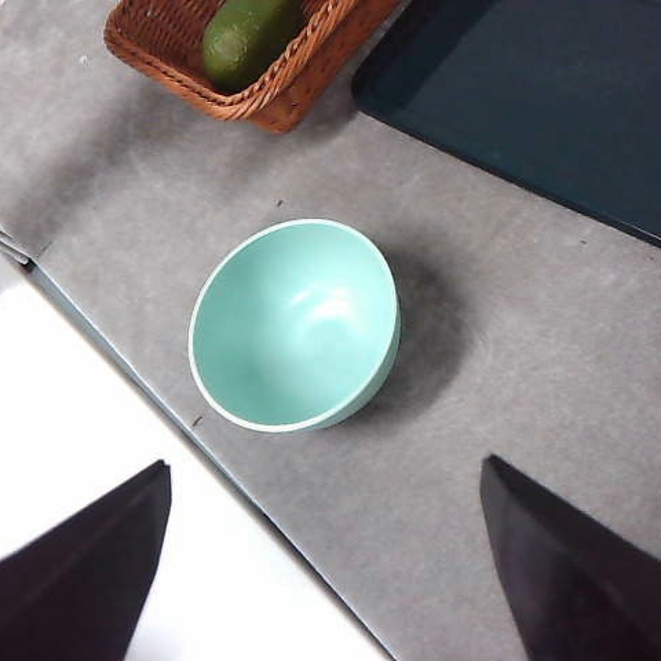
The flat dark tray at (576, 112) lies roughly 0.32 metres from the fingertips.
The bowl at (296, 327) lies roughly 0.26 metres from the fingertips.
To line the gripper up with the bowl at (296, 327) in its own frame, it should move 0.02 metres left and 0.07 metres down.
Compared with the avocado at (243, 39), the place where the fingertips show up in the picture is lower.
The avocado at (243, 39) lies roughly 0.37 metres from the fingertips.
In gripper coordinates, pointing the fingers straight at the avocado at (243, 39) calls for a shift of 0.05 metres left and 0.10 metres up.
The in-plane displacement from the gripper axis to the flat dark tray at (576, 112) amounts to 0.15 metres right and 0.06 metres up.
